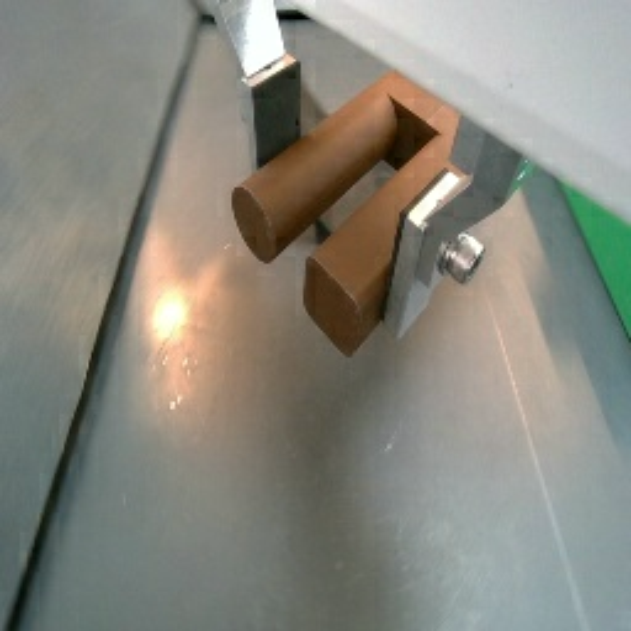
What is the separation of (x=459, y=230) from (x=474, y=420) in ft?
0.435

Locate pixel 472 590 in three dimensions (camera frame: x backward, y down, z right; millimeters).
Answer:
(-174, 93, 75)

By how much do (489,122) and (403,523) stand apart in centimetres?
16.0

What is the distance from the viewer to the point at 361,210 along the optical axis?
14.0 cm

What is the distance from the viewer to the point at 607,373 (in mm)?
225

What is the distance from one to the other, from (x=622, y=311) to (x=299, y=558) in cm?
22.8

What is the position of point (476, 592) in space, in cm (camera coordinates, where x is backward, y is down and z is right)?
(-17.4, 9.4, 7.7)

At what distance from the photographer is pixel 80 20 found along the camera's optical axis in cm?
31.8

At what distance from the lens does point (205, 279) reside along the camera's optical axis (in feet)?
0.879

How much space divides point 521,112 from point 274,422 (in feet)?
0.581

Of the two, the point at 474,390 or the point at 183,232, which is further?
the point at 183,232

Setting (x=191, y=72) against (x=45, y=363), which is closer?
(x=45, y=363)

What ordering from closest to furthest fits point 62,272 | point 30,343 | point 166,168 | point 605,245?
point 30,343
point 62,272
point 605,245
point 166,168

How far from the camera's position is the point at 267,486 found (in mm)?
199

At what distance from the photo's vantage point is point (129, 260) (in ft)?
0.914

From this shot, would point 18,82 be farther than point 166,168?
No

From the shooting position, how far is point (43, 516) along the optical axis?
0.624ft

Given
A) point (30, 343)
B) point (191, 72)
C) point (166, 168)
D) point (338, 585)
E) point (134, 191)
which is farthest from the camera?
point (191, 72)

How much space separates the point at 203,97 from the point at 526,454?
0.359m

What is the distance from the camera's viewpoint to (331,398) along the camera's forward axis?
22.2cm

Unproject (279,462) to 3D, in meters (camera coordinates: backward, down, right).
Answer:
(-0.205, 0.057, -0.015)

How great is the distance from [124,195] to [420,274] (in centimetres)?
24.8

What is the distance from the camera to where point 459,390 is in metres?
0.223
